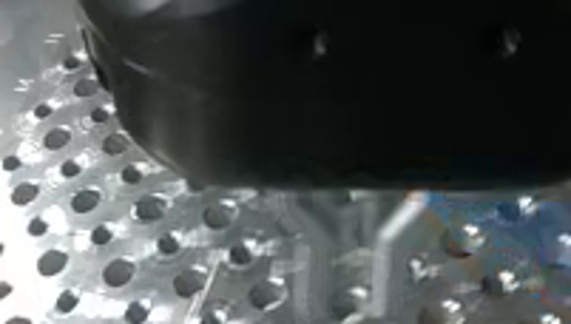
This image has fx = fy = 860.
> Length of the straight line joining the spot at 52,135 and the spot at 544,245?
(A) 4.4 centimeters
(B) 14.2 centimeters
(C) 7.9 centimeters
(B) 14.2 centimeters
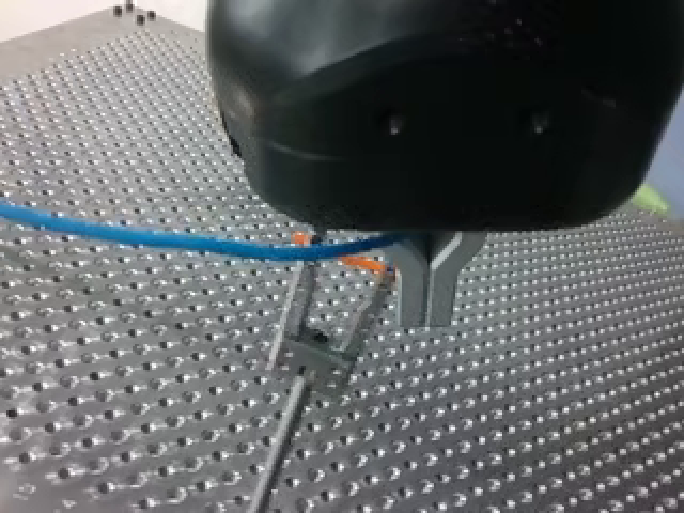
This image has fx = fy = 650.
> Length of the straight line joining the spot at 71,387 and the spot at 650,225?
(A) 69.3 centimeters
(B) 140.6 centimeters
(A) 69.3 centimeters
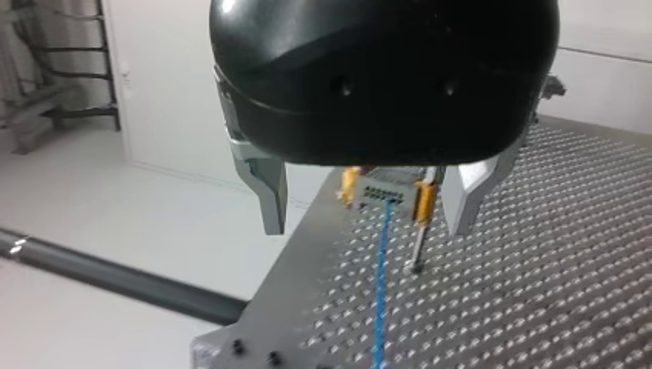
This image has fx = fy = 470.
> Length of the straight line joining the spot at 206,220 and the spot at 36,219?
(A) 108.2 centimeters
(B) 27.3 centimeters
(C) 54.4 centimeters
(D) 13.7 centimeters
(C) 54.4 centimeters
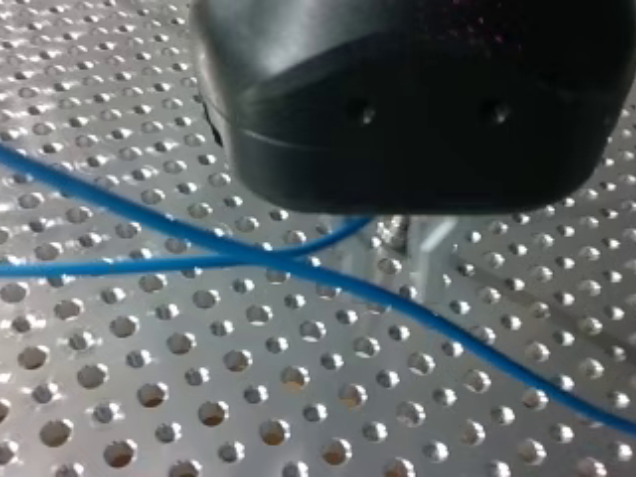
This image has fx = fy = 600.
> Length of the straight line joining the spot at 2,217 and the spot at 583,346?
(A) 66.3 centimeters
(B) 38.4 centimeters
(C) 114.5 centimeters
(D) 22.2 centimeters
(D) 22.2 centimeters
